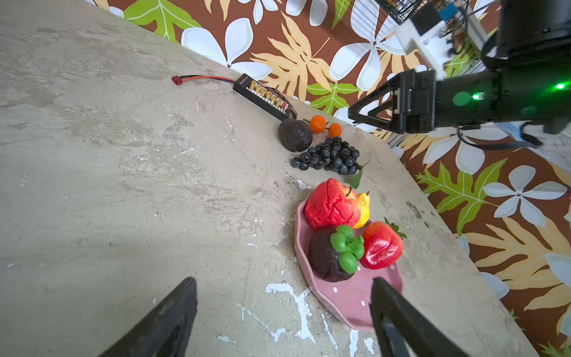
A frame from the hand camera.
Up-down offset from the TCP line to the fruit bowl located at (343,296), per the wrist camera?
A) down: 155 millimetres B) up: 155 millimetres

A

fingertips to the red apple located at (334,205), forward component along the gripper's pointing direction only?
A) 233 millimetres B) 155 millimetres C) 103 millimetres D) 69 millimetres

B

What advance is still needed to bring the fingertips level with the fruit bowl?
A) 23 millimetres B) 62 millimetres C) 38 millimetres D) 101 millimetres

D

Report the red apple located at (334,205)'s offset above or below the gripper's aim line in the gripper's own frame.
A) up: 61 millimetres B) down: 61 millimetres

B

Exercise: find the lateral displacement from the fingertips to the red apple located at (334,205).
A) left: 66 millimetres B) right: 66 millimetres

B

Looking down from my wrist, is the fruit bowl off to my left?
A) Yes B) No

B

